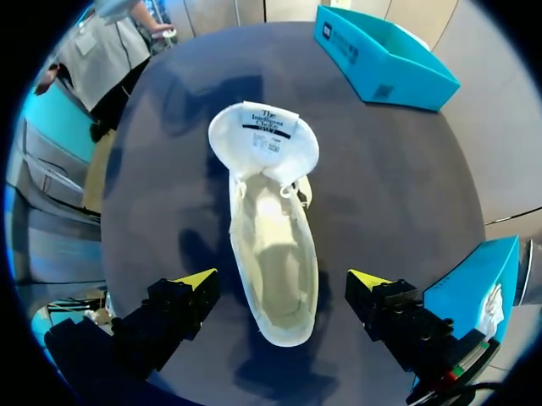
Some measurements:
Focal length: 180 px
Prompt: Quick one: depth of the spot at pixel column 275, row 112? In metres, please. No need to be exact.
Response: Roughly 0.10 metres from the viewpoint.

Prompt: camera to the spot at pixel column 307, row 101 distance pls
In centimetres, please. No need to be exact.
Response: 31 centimetres, roughly.

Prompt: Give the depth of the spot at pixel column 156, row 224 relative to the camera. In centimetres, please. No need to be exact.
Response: Approximately 25 centimetres.

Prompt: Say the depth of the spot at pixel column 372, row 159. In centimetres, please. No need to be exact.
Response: It's about 28 centimetres away.

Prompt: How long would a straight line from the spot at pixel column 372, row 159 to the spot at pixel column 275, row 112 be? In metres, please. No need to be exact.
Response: About 0.25 metres.

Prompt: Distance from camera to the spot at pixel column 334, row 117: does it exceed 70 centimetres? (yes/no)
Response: no

